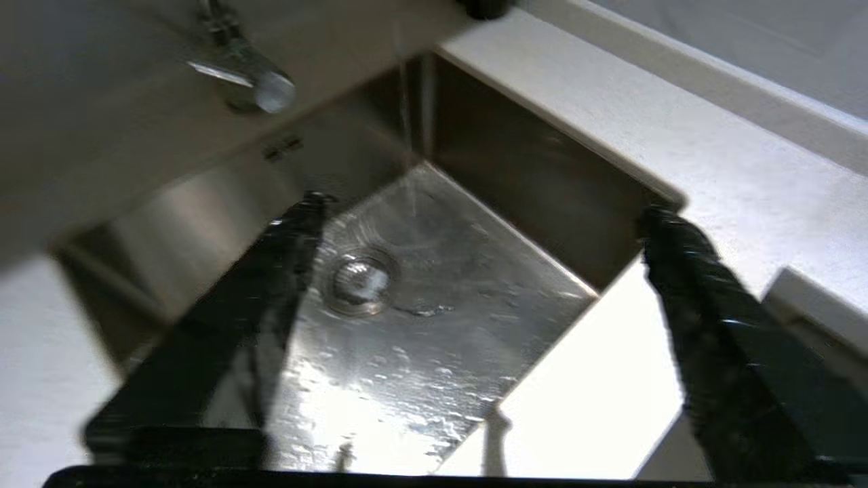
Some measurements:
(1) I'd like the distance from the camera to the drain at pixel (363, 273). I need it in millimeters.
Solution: The camera is 640 millimeters from the drain at pixel (363, 273).
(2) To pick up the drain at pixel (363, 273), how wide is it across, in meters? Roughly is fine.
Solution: 0.09 meters or so.
